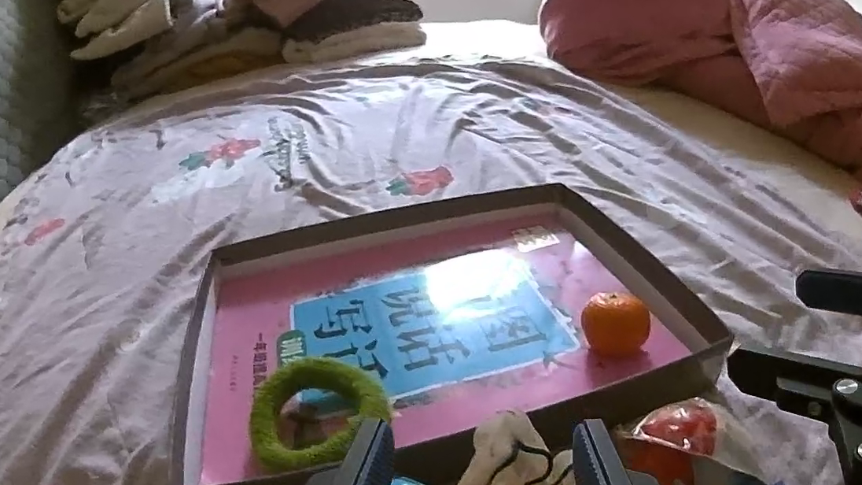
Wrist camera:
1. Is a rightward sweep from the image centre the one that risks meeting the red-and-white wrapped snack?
Yes.
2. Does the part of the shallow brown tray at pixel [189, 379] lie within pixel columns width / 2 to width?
No.
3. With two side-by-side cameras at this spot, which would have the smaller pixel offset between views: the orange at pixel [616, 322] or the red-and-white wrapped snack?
The orange.
